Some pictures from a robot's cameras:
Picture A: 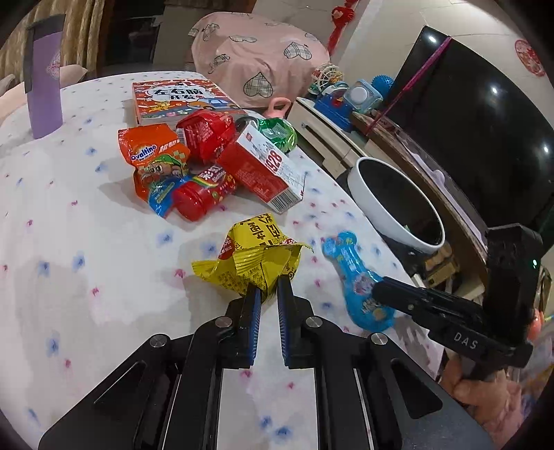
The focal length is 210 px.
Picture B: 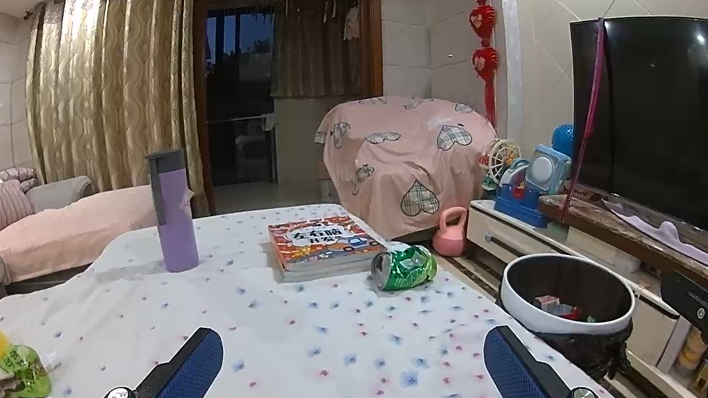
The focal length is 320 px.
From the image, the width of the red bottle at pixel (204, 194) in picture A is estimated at 31 mm.
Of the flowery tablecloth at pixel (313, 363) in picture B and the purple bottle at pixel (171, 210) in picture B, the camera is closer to the flowery tablecloth.
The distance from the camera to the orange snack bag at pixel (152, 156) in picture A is 149 mm.
